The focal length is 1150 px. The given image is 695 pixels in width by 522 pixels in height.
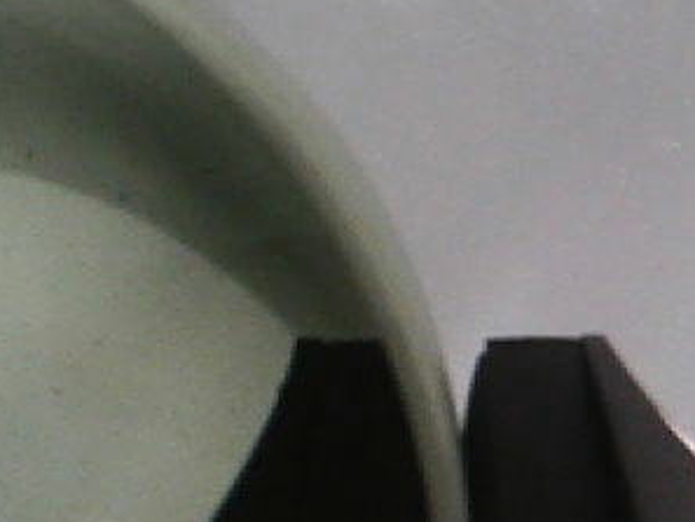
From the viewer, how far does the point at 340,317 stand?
0.523 ft

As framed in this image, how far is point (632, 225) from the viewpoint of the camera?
0.189m

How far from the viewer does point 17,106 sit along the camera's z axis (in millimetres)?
151

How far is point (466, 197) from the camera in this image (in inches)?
7.60

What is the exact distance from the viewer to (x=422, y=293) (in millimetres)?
196

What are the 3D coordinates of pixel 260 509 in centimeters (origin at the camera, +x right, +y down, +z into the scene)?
(-0.6, 1.8, 9.0)

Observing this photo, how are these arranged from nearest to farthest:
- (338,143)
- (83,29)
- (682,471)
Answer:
(682,471) < (83,29) < (338,143)

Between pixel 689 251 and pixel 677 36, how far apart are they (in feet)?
0.117

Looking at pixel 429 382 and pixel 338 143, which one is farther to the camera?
pixel 338 143

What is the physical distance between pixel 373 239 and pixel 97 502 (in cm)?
5.5

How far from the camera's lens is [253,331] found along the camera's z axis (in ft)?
0.510

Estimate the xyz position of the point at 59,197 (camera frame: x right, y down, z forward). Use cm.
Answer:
(-3.8, -0.9, 15.5)

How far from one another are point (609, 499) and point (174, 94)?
0.080m

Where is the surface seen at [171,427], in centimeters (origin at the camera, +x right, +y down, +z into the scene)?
(-2.3, 2.1, 15.8)

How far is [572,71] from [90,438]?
9.3cm

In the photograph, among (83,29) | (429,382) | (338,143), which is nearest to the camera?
(83,29)

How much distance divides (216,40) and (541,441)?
0.110m

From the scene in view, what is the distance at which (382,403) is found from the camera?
10.2 cm

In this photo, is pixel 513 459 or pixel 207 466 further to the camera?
pixel 207 466

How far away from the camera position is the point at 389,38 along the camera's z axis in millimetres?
190

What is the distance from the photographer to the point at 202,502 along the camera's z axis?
15.9 centimetres

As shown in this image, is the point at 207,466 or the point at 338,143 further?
the point at 338,143

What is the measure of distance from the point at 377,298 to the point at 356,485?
79 mm
